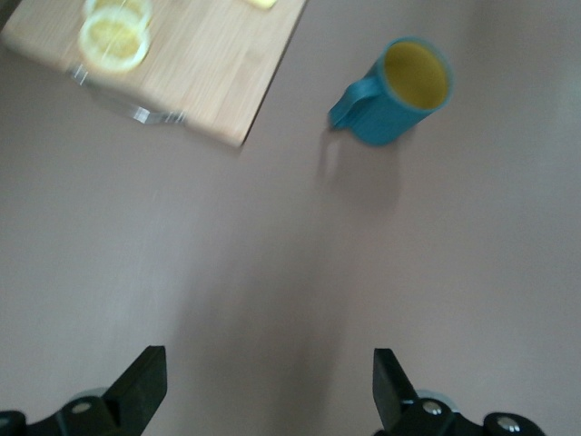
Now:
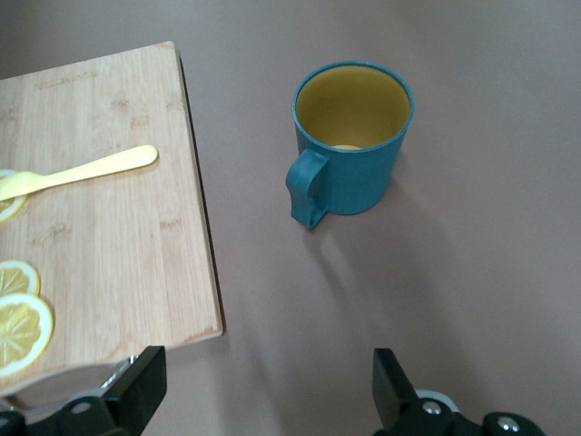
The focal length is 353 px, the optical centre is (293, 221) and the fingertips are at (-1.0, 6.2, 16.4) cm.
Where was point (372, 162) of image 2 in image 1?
[400, 115]
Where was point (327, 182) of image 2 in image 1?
[365, 107]
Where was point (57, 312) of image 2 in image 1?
[151, 50]
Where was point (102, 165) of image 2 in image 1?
out of view
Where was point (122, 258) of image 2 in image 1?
[210, 52]
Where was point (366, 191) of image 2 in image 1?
[381, 131]
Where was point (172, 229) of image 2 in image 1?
[253, 60]
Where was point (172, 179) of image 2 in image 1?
[272, 28]
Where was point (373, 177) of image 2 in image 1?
[392, 126]
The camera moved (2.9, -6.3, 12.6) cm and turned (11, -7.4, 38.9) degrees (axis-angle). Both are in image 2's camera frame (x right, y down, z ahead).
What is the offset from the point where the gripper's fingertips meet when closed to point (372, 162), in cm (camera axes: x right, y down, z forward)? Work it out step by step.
Same point in image 1: (400, 115)
Lens distortion: small
Without the rotation = (400, 115) rotated by (-11, 7.4, -38.9) degrees = (373, 122)
Shift in y = 122 − 162 = -40 px
Pixels from centre = 122 − 221 = -99 px
Depth = (focal length × move down − pixels from centre × move ahead) / shift = (353 × (-6.3) − (-99) × 12.6) / (-40) = (-2223.9 − (-1247.4)) / (-40) = -976.5 / (-40) = 24.4 cm
Right of the camera = (x − centre x) × depth / focal length = (372 − 293) × 24.4 / 353 = 5.5 cm
Down from the camera = (y − centre y) × depth / focal length = (162 − 221) × 24.4 / 353 = -4.1 cm
From the fingertips = (right, down, depth) − fingertips = (5.5, -4.1, 24.4) − (-1.0, 6.2, 16.4) = (6.5, -10.3, 8.0) cm
Would the fingertips close on that exact spot? no
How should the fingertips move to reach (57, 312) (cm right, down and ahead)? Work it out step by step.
Same point in image 1: (151, 50)
Lens distortion: small
Without the rotation = (151, 50) rotated by (-11, 7.4, -38.9) degrees = (157, 227)
Shift in x = 157 − 57 = 100 px
Pixels from centre = 157 − 293 = -136 px
Depth = (focal length × move right − pixels from centre × move ahead) / shift = (353 × 2.9 − (-136) × 12.6) / 100 = (1023.7 − (-1713.6)) / 100 = 2737.3 / 100 = 27.4 cm
Right of the camera ≈ -18.6 cm
Down from the camera ≈ 7.1 cm
From the fingertips = (right, down, depth) − fingertips = (-18.6, 7.1, 27.4) − (-1.0, 6.2, 16.4) = (-17.6, 0.9, 11.0) cm
Would the fingertips close on that exact spot? no
